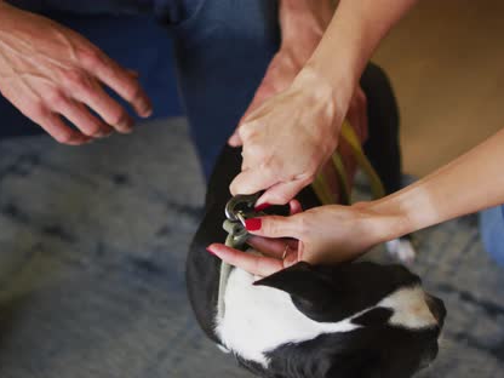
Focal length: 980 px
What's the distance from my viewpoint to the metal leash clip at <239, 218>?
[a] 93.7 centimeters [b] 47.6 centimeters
[a]

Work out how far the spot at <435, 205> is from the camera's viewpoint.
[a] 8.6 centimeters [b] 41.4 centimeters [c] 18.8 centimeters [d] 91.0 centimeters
[d]

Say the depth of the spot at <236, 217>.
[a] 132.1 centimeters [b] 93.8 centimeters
[b]

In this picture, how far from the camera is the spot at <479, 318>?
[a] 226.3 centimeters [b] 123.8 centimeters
[b]

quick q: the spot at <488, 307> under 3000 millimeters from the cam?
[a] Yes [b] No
[a]

